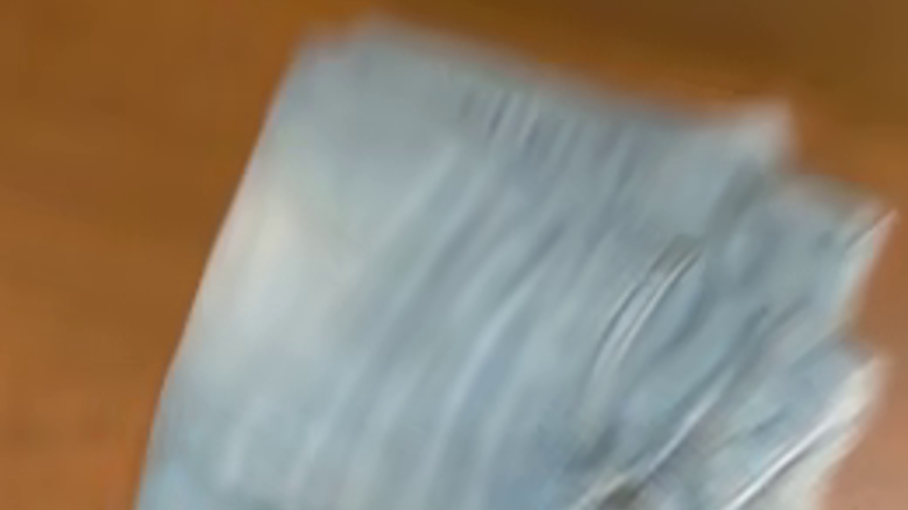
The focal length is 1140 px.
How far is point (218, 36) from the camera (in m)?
0.57
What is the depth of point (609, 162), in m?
0.50
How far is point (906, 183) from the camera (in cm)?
54.0
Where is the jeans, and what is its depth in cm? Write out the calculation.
Position in the image: (518, 406)
Endpoints: (215, 252), (859, 426)
Apparent span = √((859 - 215)² + (426 - 252)²) = 667 px
Real span ≈ 29.2 cm
Distance = focal length · real span / apparent span = 1140 · 29.2 / 667 = 49.9 cm
